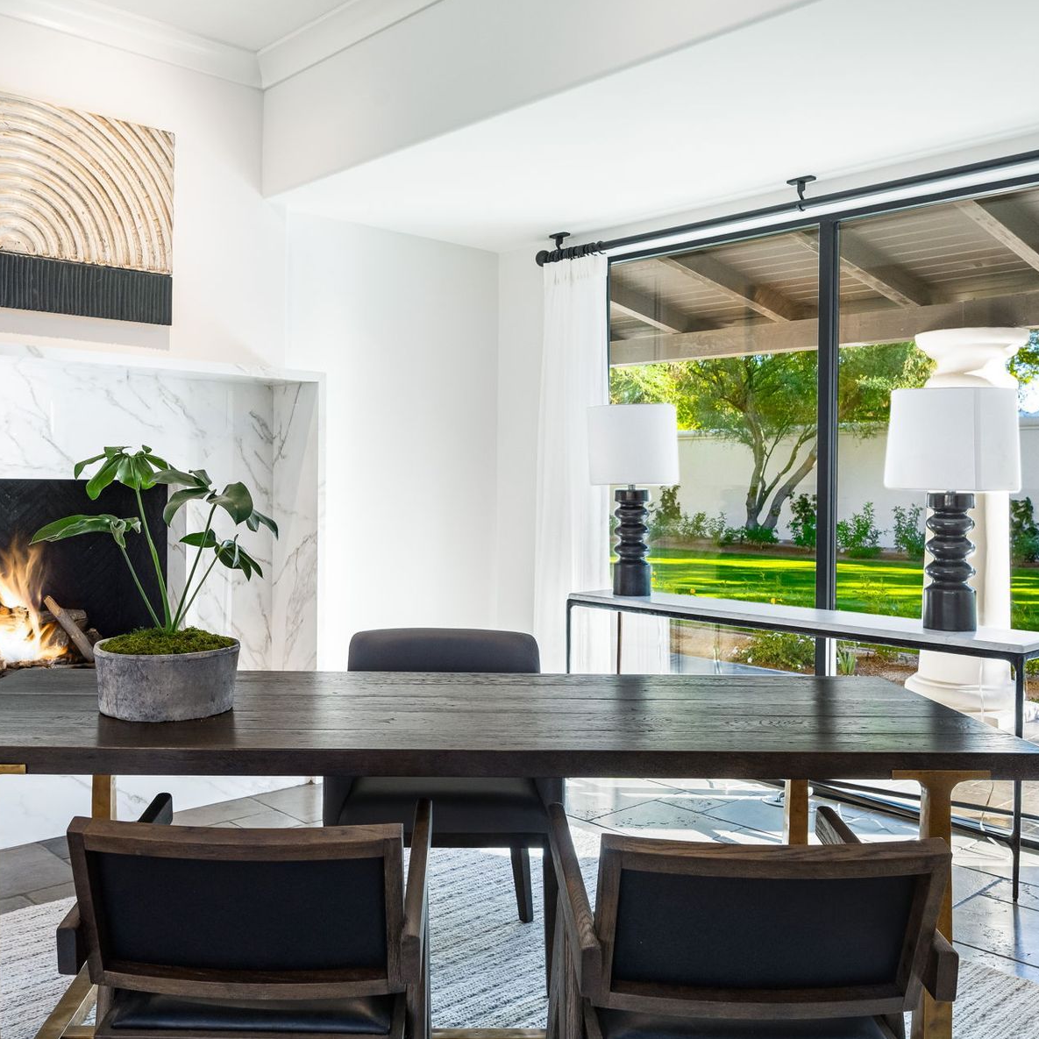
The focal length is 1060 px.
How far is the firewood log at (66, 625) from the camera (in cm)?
401.2
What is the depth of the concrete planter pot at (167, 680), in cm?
185.8
